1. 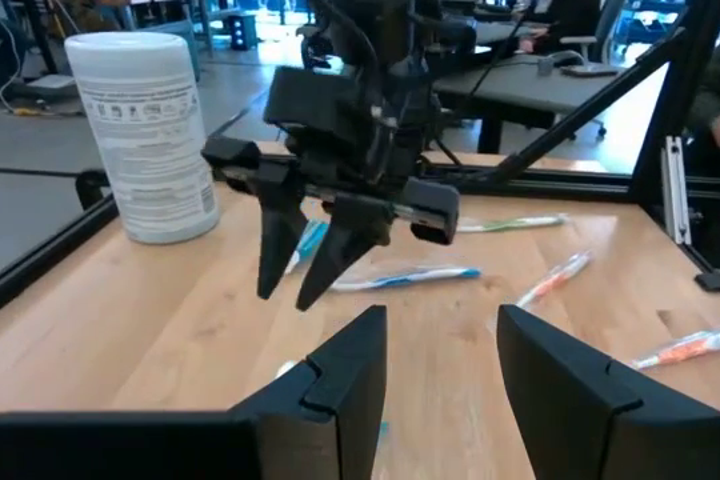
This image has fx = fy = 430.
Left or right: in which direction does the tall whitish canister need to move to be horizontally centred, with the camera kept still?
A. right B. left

A.

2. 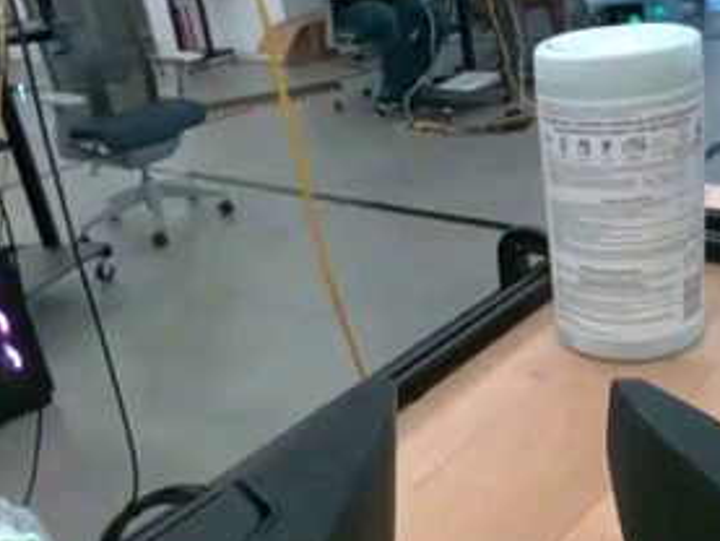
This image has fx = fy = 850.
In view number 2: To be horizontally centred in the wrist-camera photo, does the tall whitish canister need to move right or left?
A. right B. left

B.

